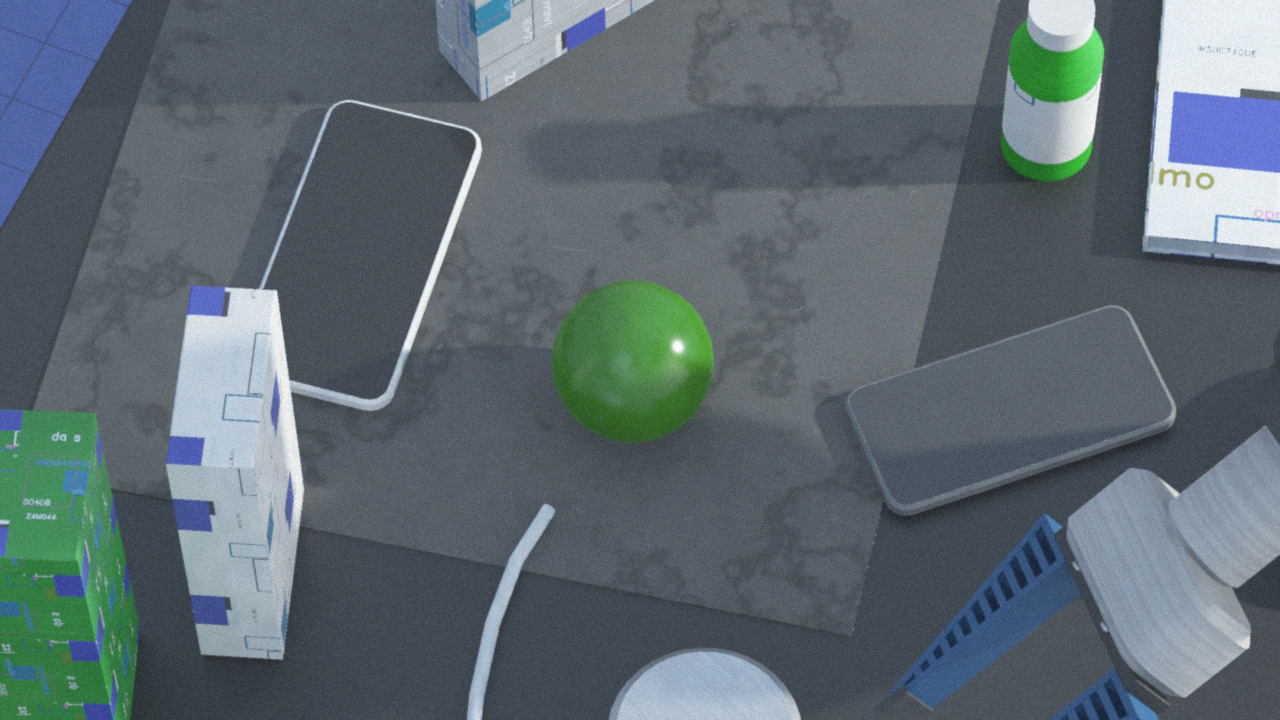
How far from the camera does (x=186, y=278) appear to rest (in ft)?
7.513

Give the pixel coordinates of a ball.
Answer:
(632, 361)

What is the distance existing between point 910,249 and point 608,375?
0.186 metres

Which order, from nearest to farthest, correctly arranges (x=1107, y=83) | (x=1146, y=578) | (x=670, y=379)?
(x=1146, y=578), (x=670, y=379), (x=1107, y=83)

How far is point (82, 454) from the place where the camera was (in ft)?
6.625

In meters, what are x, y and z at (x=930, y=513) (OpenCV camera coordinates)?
(0.132, 0.069, 2.225)

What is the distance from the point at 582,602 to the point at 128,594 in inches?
8.05

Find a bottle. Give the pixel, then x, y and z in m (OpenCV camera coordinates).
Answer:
(1052, 90), at (0.189, -0.123, 2.249)

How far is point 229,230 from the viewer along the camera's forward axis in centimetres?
230.3

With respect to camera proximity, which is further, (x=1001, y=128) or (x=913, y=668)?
(x=1001, y=128)

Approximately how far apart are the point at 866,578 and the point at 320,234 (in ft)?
1.008

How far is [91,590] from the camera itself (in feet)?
6.686

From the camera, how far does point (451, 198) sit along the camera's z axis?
2.301 m

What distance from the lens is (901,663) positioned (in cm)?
218.6

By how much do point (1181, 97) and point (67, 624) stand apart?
2.010ft

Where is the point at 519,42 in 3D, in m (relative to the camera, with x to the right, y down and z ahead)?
(-0.057, -0.150, 2.318)

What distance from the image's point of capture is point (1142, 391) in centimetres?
224.5

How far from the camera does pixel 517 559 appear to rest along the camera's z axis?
2206mm

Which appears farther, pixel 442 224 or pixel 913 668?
pixel 442 224
